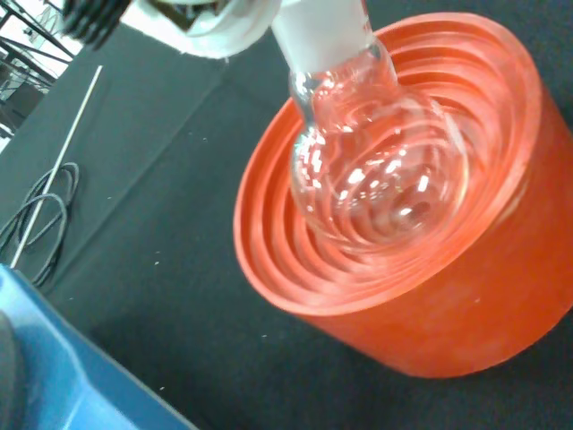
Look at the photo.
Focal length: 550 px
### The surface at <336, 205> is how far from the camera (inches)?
5.7 inches

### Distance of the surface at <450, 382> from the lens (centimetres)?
15.4 centimetres

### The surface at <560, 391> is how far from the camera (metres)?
0.136 metres

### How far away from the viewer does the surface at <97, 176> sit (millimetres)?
397 millimetres

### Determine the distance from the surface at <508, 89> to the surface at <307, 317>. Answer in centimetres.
7.3 centimetres

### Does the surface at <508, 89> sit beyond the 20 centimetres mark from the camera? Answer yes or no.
no

